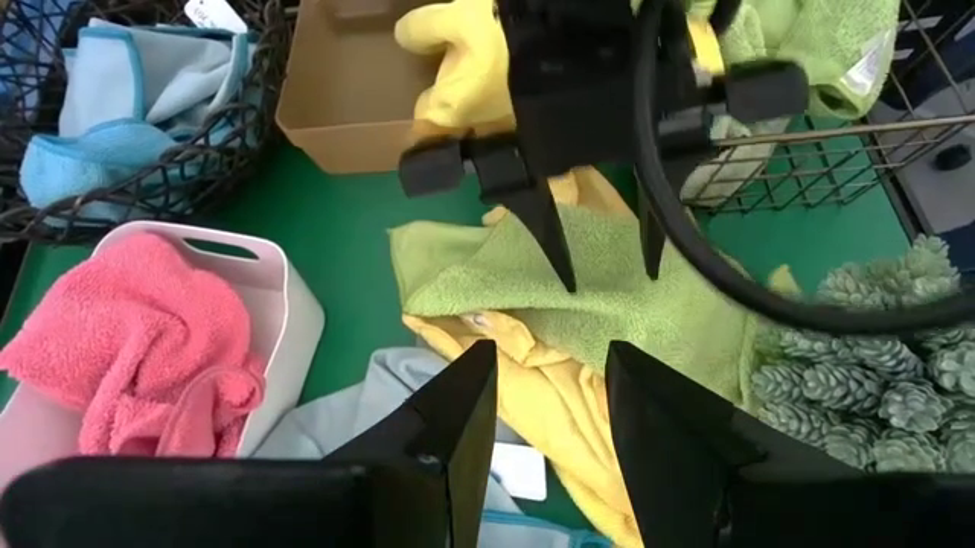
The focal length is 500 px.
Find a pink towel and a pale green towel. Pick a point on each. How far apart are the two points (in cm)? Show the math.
Pink towel: pixel (130, 347), depth ≈ 28.4 cm
Pale green towel: pixel (473, 268), depth ≈ 32.1 cm
Gap across the image ≈ 20.3 cm
Depth gap = 32.1 − 28.4 = 3.7 cm
Total distance = √(gap across the image² + depth gap²) = √(20.3² + 3.7²) = 20.6 cm
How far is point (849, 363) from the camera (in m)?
0.229
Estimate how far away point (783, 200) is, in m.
0.390
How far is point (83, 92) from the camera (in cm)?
35.0
